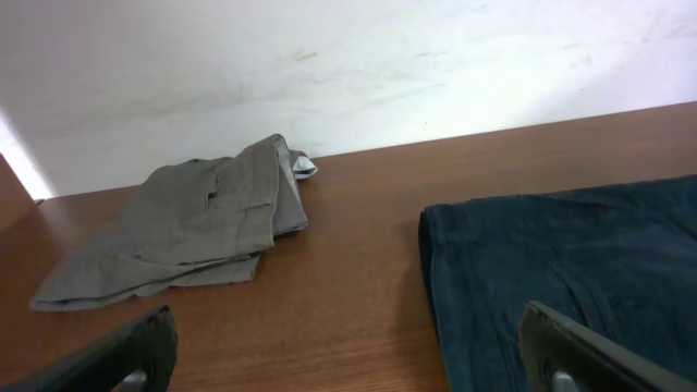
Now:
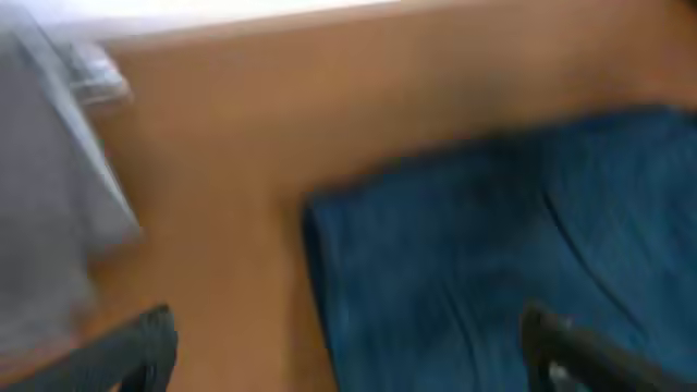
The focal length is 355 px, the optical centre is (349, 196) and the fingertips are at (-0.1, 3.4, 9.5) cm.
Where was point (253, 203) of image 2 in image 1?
[383, 225]
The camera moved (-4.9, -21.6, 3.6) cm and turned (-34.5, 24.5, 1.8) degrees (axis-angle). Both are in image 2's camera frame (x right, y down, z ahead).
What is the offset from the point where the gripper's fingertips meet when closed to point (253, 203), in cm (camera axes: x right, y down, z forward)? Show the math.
Match in image 1: (383, 225)
Lens distortion: small
Without the rotation = (383, 225) rotated by (34.5, -24.5, -1.8) degrees = (211, -16)
Shift in y = -16 - 203 = -219 px
Pixels from centre = -16 - 196 = -212 px
Depth = (focal length * move down - pixels from centre * move ahead) / shift = (355 * (-21.6) - (-212) * 3.6) / (-219) = (-7668 - (-763.2)) / (-219) = -6904.8 / (-219) = 31.5 cm
Right of the camera = (x - centre x) * depth / focal length = (253 - 349) * 31.5 / 355 = -8.5 cm
Down from the camera = (y - centre y) * depth / focal length = (203 - 196) * 31.5 / 355 = 0.6 cm
Offset = (right, down, depth) - fingertips = (-8.5, 0.6, 31.5) - (-0.1, 3.4, 9.5) = (-8.4, -2.8, 22.0) cm
Between the fingers? no
